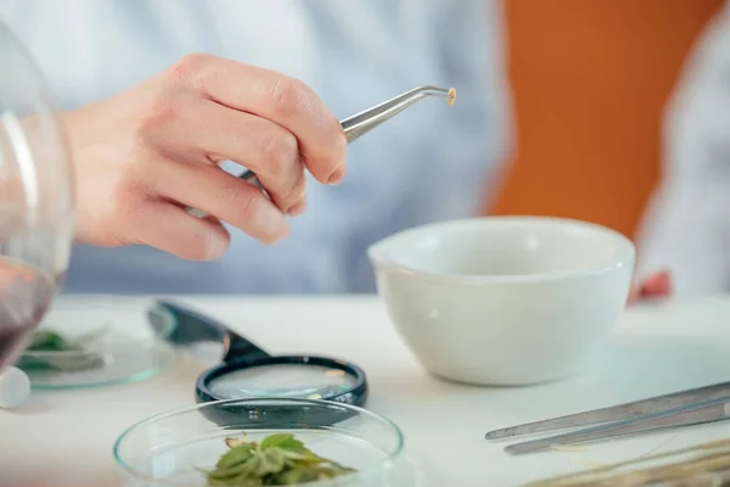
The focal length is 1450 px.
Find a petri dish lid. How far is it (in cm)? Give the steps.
Location: (99, 342)
Edge pixels: (21, 356), (174, 329)
Span in the image = sqrt((174 - 21)**2 + (356 - 329)**2) = 155 px
True span ~ 7.9 cm
Depth = focal length * true span / span in the image = 1450 * 7.9 / 155 = 73.9 cm
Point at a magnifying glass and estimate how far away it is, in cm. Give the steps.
Location: (262, 367)
Edge pixels: (152, 323), (366, 398)
Span in the image = sqrt((366 - 152)**2 + (398 - 323)**2) = 227 px
True span ~ 10.7 cm
Depth = focal length * true span / span in the image = 1450 * 10.7 / 227 = 68.3 cm
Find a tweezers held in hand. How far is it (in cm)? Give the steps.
Location: (377, 116)
Edge pixels: (239, 177), (453, 89)
Span in the image = sqrt((453 - 239)**2 + (177 - 89)**2) = 231 px
True span ~ 10.9 cm
Depth = focal length * true span / span in the image = 1450 * 10.9 / 231 = 68.4 cm
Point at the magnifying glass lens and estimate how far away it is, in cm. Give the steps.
Location: (282, 382)
Edge pixels: (208, 384), (355, 380)
Span in the image = sqrt((355 - 208)**2 + (384 - 380)**2) = 147 px
True span ~ 6.8 cm
Depth = focal length * true span / span in the image = 1450 * 6.8 / 147 = 67.1 cm
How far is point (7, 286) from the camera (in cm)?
55.2
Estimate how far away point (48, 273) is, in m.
0.556
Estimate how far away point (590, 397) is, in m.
0.685
